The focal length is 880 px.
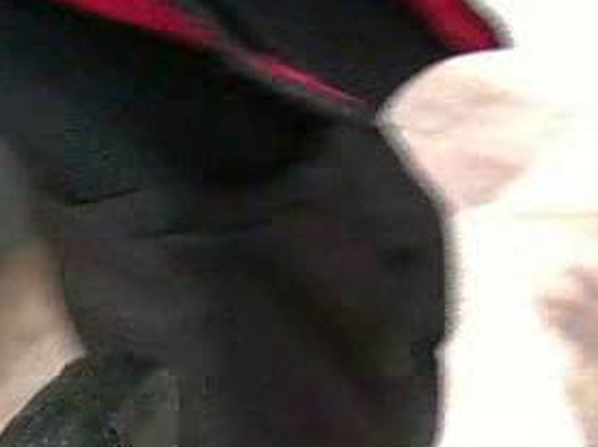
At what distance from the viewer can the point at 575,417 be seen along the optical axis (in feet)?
2.792

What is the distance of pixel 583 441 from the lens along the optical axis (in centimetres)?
83.5

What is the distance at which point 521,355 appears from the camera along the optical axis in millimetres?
909

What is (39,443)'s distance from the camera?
0.233 feet

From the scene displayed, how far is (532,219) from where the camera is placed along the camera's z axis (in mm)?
1000

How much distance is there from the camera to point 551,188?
101.6 cm

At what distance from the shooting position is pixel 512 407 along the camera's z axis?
879 mm
